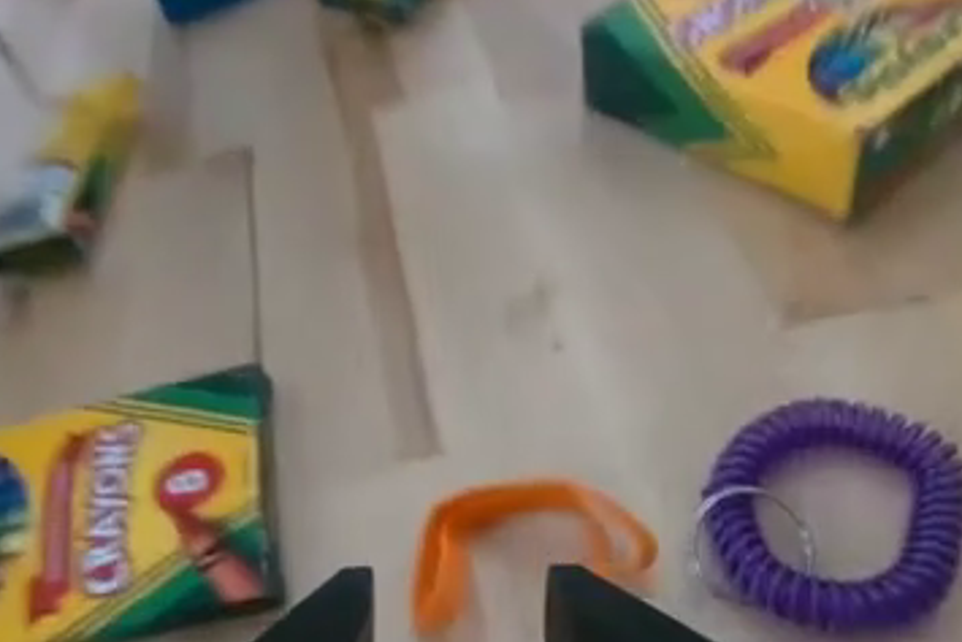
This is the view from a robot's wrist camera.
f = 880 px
the crayon box at 60,524 ahead of fingertips along the tool axis: 96 mm.
left or right from the gripper to the crayon box at 60,524: Left.
